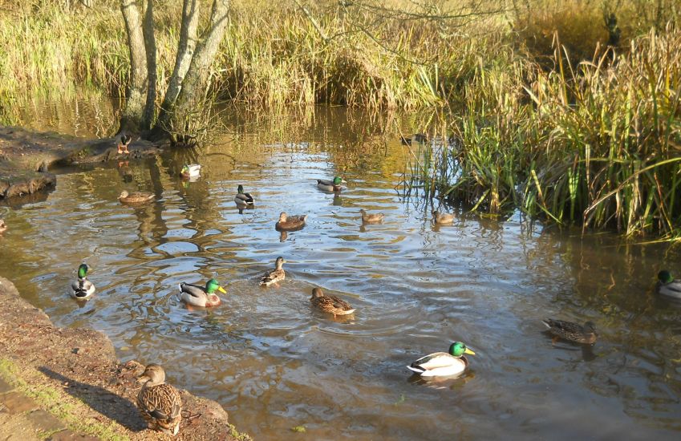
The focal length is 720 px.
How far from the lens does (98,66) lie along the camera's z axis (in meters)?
25.4

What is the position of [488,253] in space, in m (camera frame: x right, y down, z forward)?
(2.06, 0.46, 10.09)

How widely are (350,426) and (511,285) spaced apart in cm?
382

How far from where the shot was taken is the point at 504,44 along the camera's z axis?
72.4 ft

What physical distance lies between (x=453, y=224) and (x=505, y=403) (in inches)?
222

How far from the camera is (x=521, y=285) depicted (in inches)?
351

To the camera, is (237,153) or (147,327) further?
(237,153)

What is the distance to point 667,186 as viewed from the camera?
32.7 ft

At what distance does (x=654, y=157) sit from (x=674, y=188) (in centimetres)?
50

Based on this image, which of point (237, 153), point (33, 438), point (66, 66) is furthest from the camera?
point (66, 66)

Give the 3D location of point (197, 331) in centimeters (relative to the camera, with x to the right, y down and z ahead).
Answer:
(-150, 116, 757)

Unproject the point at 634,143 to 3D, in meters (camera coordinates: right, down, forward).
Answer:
(4.12, -1.08, 10.10)

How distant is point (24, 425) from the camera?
4867 millimetres

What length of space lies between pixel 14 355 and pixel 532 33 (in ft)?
68.7

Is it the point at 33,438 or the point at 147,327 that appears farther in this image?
the point at 147,327

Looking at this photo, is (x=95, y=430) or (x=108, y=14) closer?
(x=95, y=430)

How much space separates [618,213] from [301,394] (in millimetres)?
6079

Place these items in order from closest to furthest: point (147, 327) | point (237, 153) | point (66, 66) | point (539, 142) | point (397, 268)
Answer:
point (147, 327), point (397, 268), point (539, 142), point (237, 153), point (66, 66)

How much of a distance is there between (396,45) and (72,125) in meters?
9.56

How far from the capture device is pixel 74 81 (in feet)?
87.0

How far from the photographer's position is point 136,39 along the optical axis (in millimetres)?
17234

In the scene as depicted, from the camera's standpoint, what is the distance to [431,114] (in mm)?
21391

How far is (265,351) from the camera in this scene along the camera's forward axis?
278 inches
